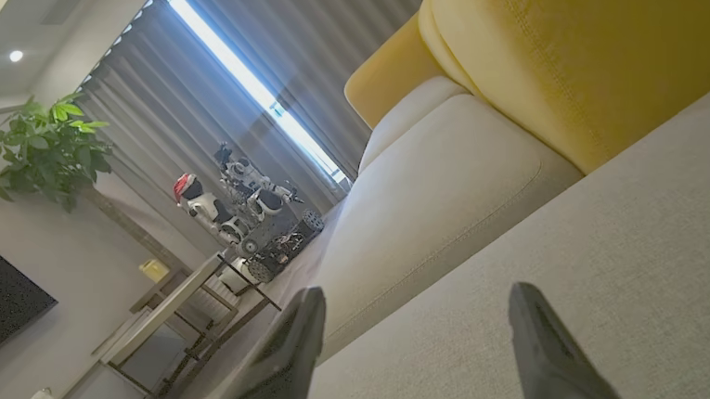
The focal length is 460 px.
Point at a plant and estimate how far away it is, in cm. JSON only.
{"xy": [49, 146], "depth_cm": 296.7}
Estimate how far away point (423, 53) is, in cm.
270.5
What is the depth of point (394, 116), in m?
2.474
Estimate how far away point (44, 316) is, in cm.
262.3
